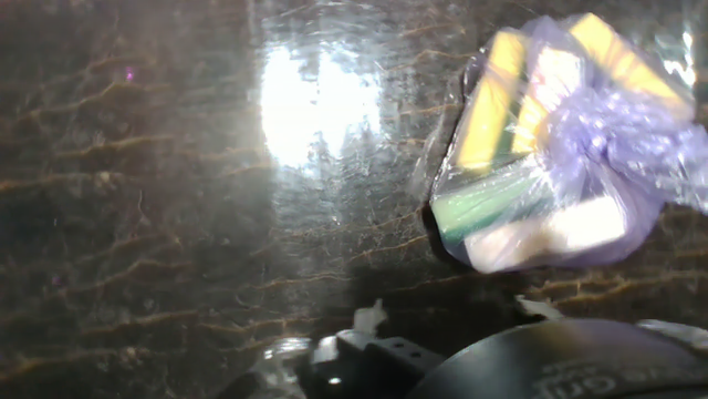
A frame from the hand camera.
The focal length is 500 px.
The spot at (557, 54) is 10.2 cm above the work surface.
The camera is 43.0 cm above the work surface.
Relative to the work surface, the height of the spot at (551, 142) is 11.8 cm.
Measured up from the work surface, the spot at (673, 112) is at 10.3 cm.
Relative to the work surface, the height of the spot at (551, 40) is 9.7 cm.
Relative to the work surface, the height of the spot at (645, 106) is 10.1 cm.
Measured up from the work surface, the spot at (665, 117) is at 10.6 cm.
